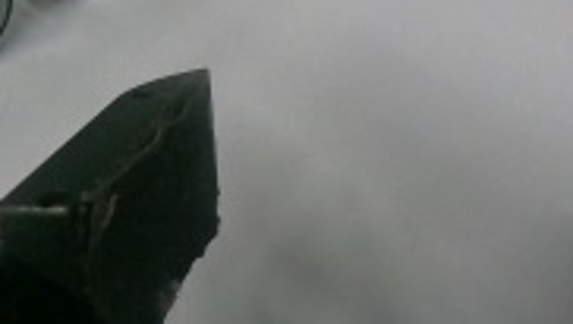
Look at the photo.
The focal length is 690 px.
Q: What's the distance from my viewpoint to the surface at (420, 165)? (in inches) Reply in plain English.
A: The distance from the camera to the surface at (420, 165) is 4.9 inches.
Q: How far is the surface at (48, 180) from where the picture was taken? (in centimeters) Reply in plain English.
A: The surface at (48, 180) sits 7.2 centimeters from the camera.
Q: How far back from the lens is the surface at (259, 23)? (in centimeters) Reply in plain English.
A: Measured from the camera, the surface at (259, 23) is 14.5 centimeters away.
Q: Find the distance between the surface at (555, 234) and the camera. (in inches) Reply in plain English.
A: The distance from the camera to the surface at (555, 234) is 4.5 inches.
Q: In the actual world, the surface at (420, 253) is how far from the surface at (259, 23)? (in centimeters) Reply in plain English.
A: From the surface at (420, 253) to the surface at (259, 23) it is 6.0 centimeters.
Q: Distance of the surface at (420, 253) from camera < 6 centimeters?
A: No.
